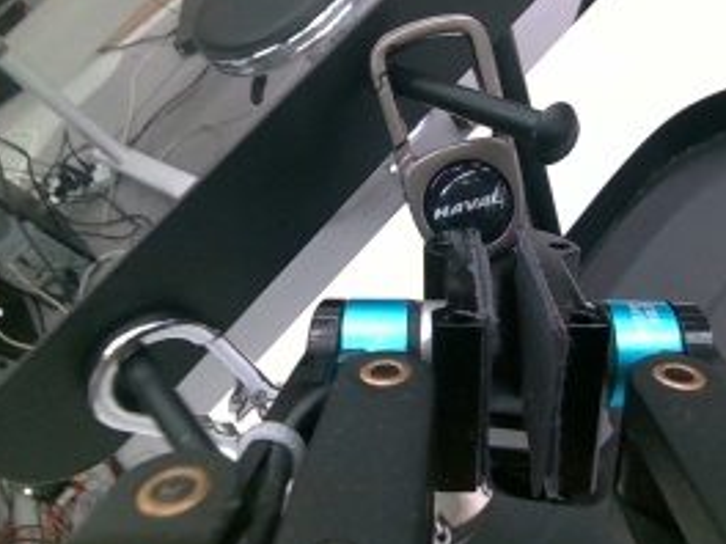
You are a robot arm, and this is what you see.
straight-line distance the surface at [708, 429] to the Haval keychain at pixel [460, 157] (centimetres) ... 5
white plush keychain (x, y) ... Not visible.
